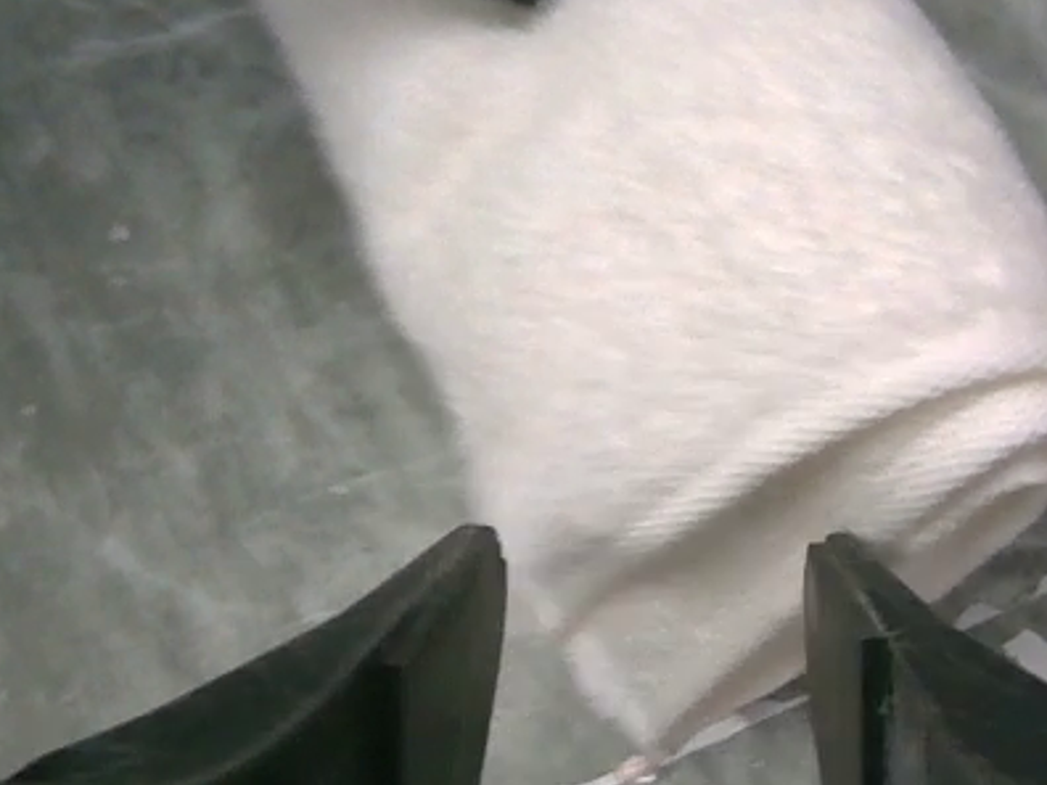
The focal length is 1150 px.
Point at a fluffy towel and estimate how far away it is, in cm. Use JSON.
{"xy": [736, 289], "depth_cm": 14.8}
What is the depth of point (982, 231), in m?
0.143
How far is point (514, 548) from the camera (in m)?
0.162
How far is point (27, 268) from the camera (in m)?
0.259
